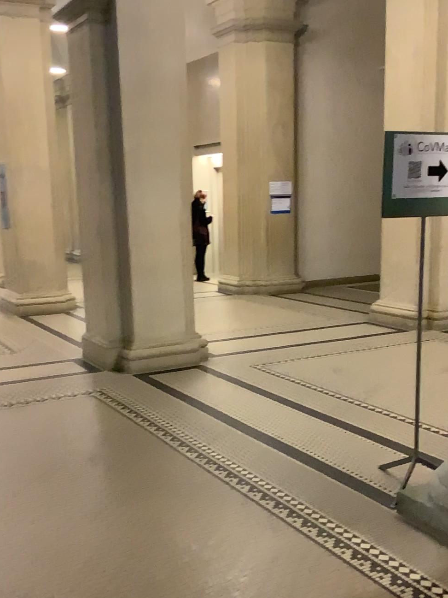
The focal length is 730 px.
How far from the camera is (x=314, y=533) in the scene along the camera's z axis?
3.31 meters

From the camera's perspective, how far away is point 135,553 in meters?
3.15

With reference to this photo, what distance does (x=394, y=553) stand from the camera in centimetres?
307

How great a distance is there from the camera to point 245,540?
326 centimetres

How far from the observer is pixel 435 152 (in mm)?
3567

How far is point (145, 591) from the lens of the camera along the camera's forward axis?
2.83m

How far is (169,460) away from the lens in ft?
14.1
